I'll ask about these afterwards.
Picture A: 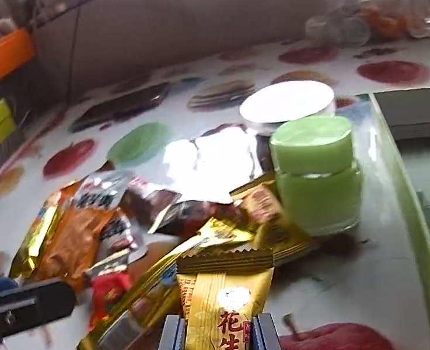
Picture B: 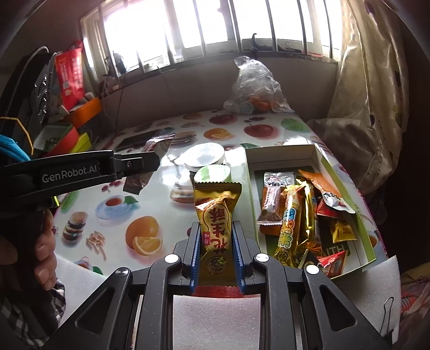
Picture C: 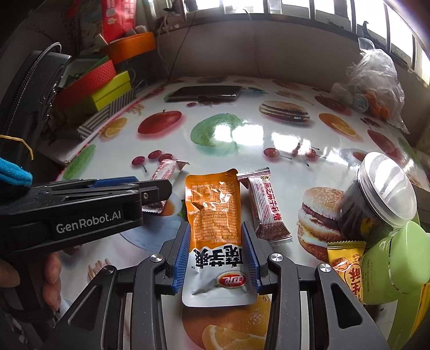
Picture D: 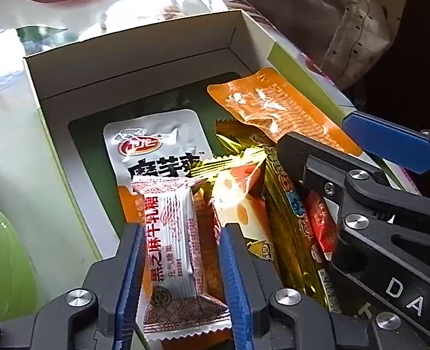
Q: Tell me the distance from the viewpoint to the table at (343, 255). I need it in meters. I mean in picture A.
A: 0.203 m or so.
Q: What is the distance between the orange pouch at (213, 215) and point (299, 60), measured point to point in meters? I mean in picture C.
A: About 0.501 m.
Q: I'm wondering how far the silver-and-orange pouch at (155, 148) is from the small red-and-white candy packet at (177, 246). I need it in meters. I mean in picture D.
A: They're about 0.061 m apart.
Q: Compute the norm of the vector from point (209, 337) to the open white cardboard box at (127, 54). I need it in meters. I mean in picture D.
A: The distance is about 0.158 m.
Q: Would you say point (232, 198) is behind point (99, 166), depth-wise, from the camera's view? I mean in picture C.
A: No
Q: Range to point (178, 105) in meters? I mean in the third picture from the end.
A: It's about 0.632 m away.
